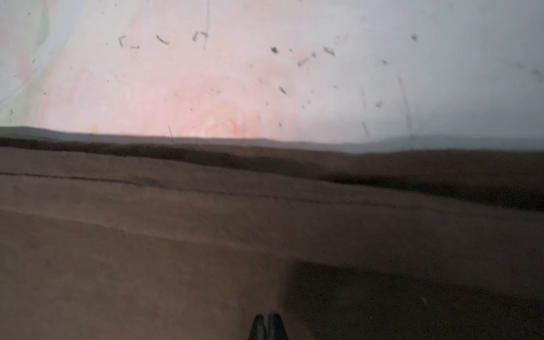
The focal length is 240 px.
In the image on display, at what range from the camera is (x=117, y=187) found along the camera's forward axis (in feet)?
0.399

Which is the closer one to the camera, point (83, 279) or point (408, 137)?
point (408, 137)

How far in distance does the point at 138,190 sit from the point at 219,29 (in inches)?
3.49

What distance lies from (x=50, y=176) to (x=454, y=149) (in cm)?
20.2

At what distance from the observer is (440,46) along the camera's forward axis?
0.341 ft

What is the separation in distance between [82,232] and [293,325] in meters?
0.124

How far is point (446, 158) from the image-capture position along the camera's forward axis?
9.9 centimetres

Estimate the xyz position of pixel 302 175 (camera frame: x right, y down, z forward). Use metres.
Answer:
(0.014, 0.003, 0.112)

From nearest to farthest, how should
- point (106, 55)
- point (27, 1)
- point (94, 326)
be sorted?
point (94, 326), point (106, 55), point (27, 1)

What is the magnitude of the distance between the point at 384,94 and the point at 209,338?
0.130m

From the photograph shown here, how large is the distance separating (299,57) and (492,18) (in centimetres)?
7.4

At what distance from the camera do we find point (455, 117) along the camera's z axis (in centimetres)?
10.0

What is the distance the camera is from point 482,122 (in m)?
0.098

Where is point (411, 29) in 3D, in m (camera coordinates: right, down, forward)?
(0.058, -0.055, 0.107)

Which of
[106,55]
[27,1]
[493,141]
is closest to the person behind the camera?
[493,141]

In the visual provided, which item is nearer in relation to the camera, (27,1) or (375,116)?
(375,116)

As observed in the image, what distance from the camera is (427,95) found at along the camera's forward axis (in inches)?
4.07

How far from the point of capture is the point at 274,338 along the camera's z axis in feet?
0.248

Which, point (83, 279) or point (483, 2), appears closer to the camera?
point (483, 2)

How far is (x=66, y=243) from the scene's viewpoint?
13.3 cm

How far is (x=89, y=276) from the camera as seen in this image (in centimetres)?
12.5

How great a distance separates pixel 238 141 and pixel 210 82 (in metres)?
0.035

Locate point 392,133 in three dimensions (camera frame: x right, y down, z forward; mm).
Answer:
(50, -14, 105)
